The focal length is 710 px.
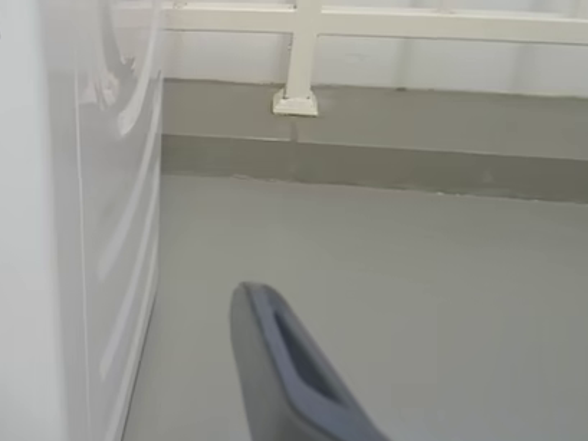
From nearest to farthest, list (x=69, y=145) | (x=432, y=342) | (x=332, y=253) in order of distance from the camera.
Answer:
(x=69, y=145) < (x=432, y=342) < (x=332, y=253)

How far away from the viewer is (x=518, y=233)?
1108 mm

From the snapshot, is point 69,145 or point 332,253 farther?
point 332,253

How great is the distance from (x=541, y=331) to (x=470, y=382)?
13.9 cm

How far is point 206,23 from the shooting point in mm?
1124

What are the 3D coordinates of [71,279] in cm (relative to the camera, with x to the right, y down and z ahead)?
(-11.8, 3.3, 37.6)

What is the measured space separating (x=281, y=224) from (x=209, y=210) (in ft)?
0.34

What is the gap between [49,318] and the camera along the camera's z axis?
0.36m

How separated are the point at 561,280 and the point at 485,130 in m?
0.32

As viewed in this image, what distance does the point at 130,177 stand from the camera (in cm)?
54.8

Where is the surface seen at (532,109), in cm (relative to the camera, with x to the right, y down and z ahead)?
(37.2, -18.2, 132.3)

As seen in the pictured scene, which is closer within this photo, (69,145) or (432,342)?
(69,145)

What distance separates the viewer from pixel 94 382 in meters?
0.47

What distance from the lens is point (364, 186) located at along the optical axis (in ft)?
3.89

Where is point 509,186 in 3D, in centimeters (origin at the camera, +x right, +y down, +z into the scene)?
(30.3, -5.2, 119.5)

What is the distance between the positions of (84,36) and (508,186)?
93.8cm

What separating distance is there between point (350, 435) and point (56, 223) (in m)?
0.28

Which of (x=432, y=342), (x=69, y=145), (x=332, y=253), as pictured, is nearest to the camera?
(x=69, y=145)

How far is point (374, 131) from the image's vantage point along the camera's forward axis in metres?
1.20

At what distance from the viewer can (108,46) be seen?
1.355 feet

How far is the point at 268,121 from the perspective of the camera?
3.885 ft

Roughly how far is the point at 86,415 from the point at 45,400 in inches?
2.90
